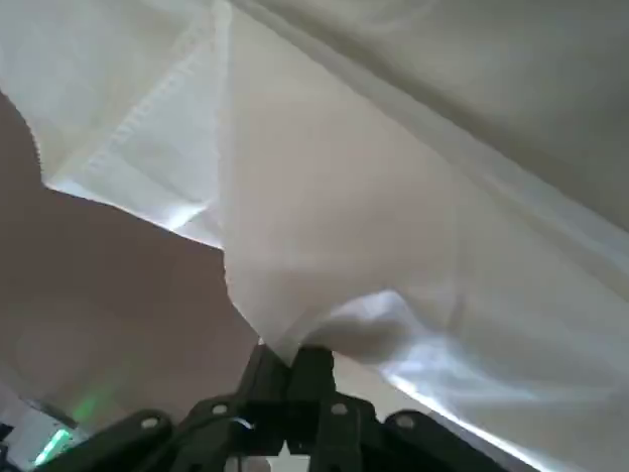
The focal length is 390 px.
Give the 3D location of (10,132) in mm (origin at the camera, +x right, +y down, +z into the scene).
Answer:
(-250, -85, 321)

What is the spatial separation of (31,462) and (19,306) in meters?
0.523

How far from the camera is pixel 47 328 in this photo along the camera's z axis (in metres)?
0.575

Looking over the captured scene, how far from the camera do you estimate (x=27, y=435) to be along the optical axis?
0.869m

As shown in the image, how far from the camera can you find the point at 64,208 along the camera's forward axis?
36.0cm

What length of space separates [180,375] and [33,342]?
0.336 meters

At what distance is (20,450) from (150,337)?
0.695 metres

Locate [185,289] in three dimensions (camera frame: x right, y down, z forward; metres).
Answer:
(-0.119, 0.050, 0.361)

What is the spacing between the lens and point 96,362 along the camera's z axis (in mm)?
584

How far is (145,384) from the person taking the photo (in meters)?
0.559

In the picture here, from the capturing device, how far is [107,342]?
0.519 meters

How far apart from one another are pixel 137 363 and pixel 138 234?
0.874ft

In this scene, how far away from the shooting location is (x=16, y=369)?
796mm

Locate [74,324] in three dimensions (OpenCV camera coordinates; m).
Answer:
(-0.325, 0.119, 0.523)

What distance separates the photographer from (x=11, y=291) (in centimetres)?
53.6

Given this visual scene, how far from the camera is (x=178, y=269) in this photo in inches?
13.63
